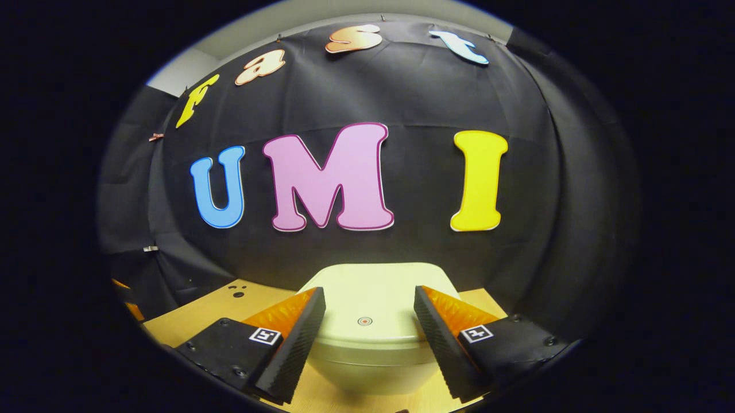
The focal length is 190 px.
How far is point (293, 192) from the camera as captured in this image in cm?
45.0

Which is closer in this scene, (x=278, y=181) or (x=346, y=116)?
(x=346, y=116)

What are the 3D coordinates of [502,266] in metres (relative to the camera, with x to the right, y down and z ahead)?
(0.455, 0.205, 0.483)

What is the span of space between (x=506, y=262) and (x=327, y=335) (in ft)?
2.031

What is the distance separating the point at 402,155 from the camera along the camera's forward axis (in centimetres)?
40.2

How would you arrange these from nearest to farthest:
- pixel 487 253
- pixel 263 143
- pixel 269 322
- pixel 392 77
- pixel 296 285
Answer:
pixel 269 322
pixel 392 77
pixel 263 143
pixel 487 253
pixel 296 285

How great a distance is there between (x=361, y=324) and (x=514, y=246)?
0.569 metres

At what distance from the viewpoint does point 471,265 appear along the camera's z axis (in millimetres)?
496

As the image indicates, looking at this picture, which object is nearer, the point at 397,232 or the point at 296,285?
the point at 397,232

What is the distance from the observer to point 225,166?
0.441m

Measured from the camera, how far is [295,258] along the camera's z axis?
0.537 metres

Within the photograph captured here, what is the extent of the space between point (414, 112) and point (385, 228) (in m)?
0.339

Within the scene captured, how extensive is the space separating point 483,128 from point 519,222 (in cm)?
32.5

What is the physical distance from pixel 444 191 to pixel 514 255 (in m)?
0.376

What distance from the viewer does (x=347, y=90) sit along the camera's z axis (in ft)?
1.250

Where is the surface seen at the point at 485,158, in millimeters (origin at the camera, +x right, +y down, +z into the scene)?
(289, -154, 372)

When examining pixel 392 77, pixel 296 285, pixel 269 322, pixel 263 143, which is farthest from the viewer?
pixel 296 285

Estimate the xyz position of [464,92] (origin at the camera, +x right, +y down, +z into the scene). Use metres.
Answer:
(0.259, -0.372, 0.340)

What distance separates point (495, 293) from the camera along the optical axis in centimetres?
52.2

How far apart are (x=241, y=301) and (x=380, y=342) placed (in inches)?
27.93

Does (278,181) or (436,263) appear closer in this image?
(278,181)

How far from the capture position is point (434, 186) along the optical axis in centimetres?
41.6

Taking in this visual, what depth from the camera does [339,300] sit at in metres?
0.181
